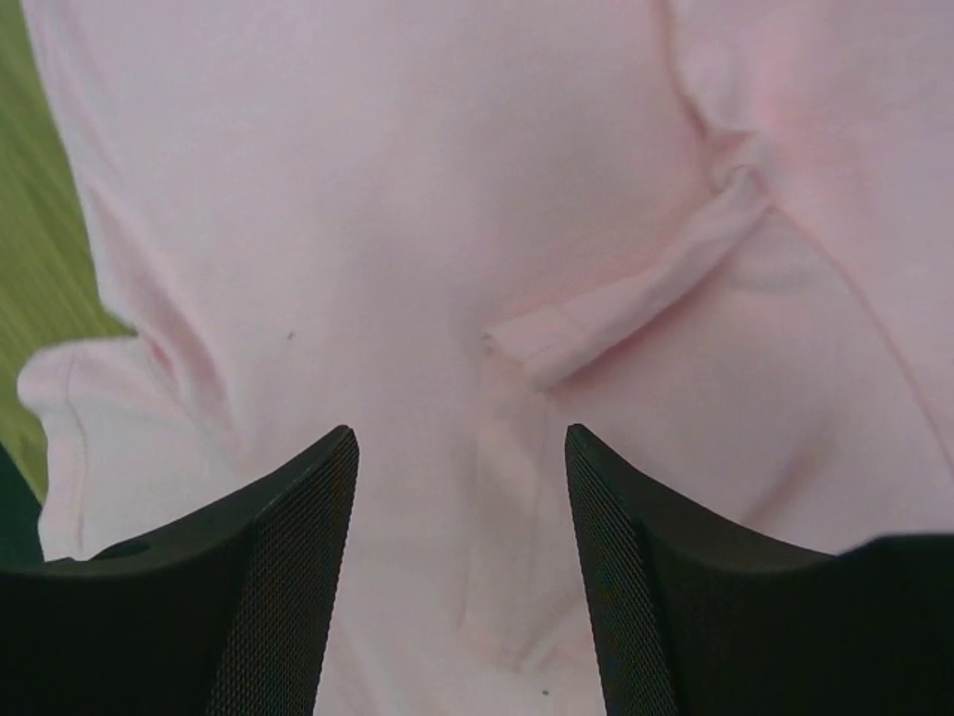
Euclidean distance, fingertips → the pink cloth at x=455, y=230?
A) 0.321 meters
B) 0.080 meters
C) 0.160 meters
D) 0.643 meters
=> B
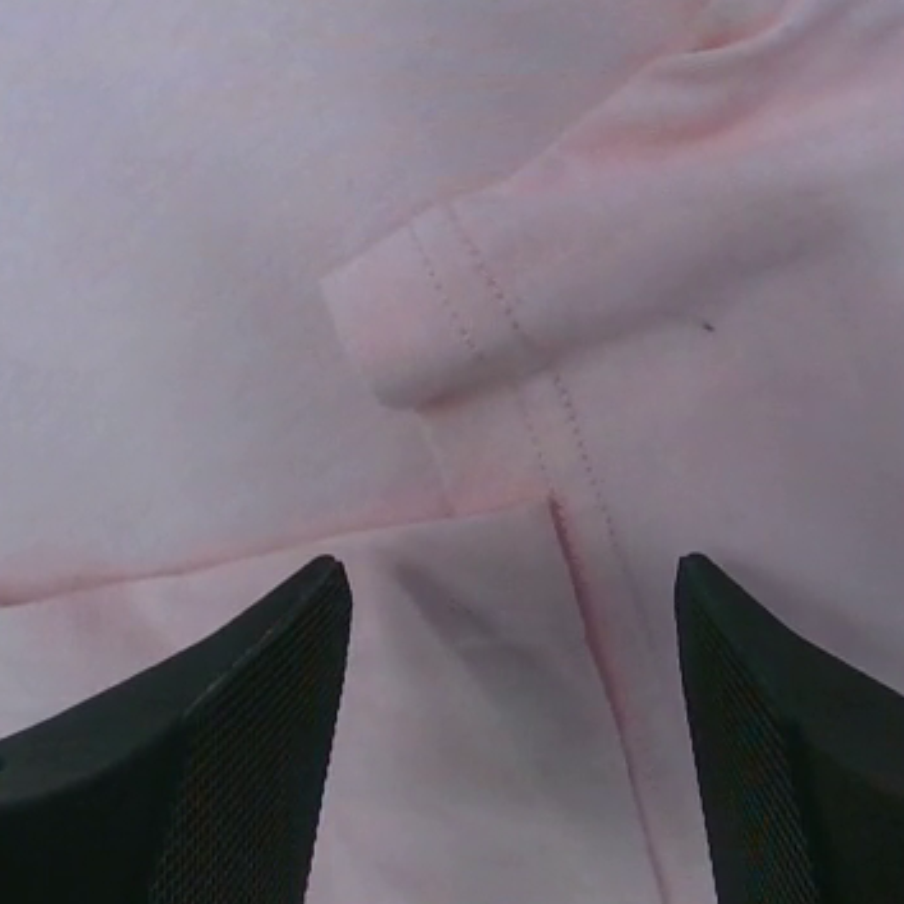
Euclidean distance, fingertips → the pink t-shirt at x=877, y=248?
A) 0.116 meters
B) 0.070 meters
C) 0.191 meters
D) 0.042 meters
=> B
